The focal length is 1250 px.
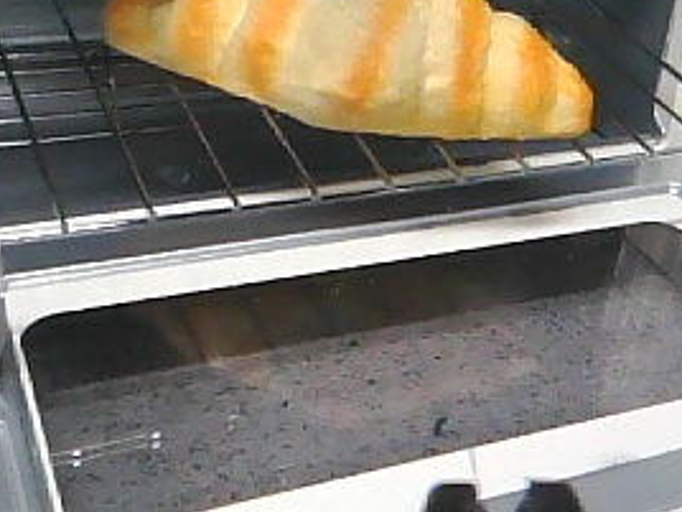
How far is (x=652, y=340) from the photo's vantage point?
434 millimetres

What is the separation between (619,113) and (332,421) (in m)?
0.180

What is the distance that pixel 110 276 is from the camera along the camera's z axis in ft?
1.287

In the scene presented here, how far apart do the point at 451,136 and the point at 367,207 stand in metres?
0.064

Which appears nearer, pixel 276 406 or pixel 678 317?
pixel 276 406

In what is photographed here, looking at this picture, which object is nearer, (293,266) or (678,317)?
(293,266)

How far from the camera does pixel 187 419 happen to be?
39.3 cm

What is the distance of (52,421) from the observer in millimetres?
392

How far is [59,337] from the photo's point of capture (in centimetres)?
38.1

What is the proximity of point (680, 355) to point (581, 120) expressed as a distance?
3.94 inches

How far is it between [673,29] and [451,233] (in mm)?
114

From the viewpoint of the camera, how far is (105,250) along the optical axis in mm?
399

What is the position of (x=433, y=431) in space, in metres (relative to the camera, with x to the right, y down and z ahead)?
(0.029, 0.054, 0.389)

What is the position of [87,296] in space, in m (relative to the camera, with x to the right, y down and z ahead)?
(-0.073, 0.012, 0.384)

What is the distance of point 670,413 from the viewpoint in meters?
0.348

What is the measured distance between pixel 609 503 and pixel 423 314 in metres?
0.139

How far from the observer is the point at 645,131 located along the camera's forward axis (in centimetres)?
46.9

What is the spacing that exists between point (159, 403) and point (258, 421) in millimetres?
31

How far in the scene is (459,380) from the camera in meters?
0.411

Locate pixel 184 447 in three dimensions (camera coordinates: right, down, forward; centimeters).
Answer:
(-4.5, 5.6, 38.2)
